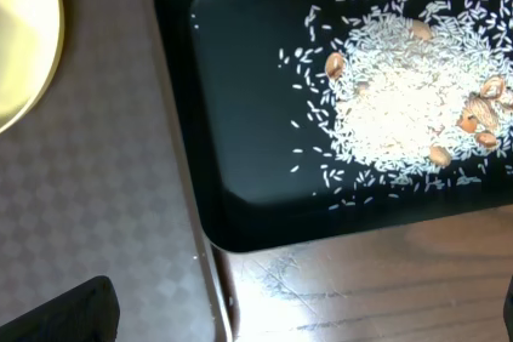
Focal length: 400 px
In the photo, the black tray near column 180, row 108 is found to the left of the gripper.
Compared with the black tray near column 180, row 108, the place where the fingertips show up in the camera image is lower.
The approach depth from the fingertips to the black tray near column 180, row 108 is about 17.6 centimetres.
